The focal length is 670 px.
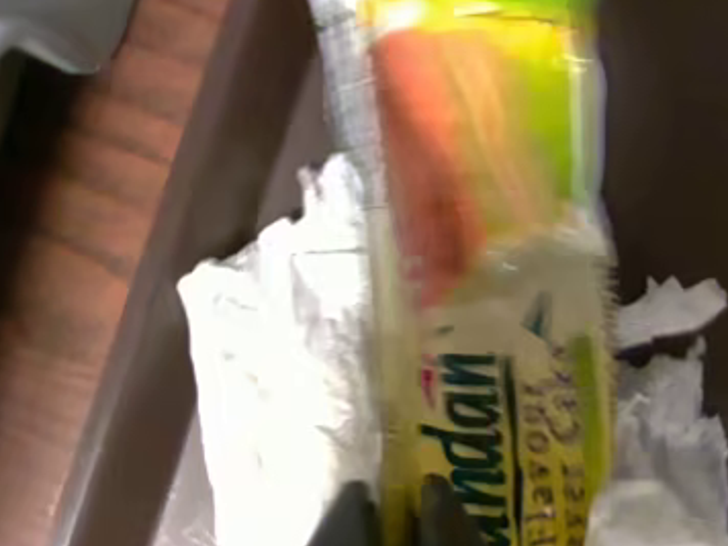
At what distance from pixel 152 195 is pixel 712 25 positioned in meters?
0.121

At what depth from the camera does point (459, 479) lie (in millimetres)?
90

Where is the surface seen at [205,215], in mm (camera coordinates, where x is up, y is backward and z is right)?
(12, -142, -33)

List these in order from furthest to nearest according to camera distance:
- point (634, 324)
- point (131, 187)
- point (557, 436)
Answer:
point (131, 187) > point (634, 324) > point (557, 436)

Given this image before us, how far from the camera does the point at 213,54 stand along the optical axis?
145mm

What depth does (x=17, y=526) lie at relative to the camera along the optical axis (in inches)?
5.62

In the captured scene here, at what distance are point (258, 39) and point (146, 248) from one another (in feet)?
0.166

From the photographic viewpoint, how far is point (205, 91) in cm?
14.4

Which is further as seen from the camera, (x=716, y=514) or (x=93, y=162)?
(x=93, y=162)

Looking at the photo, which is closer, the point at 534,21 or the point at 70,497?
the point at 534,21

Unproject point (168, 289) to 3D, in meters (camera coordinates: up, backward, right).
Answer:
(-0.004, -0.142, -0.041)

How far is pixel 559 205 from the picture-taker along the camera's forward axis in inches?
3.98

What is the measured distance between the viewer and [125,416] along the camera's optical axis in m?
0.141

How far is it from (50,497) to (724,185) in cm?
15.5

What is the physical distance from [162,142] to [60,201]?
0.026m

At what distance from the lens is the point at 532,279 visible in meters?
0.098

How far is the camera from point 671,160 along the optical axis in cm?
13.2

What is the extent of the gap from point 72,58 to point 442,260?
3.62 inches

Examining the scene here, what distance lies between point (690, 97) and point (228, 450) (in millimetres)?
115

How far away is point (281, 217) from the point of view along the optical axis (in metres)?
0.140

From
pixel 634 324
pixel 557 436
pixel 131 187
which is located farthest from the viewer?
pixel 131 187

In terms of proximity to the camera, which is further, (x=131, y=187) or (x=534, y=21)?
(x=131, y=187)

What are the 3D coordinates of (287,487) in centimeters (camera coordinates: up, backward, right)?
(-3.9, -12.0, -1.4)
